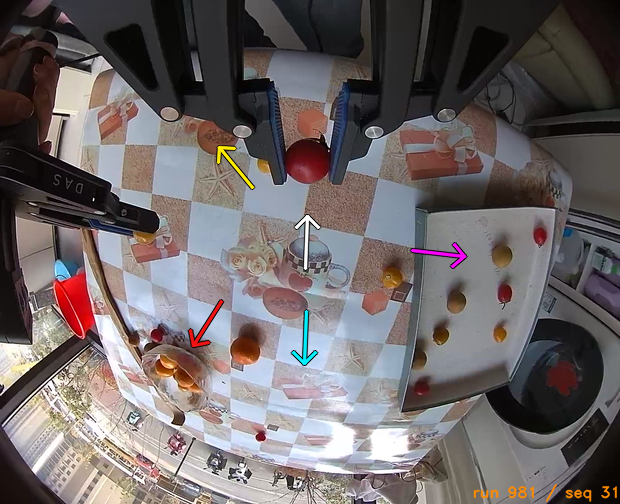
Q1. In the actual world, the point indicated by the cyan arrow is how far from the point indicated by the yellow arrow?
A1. ~0.289 m

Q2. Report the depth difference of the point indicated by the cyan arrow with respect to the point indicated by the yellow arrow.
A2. 0.058 m, approximately.

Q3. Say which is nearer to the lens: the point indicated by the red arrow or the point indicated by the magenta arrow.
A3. That would be the point indicated by the magenta arrow.

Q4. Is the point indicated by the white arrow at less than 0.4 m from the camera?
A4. Yes

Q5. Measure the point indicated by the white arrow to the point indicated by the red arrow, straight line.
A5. roughly 0.259 m

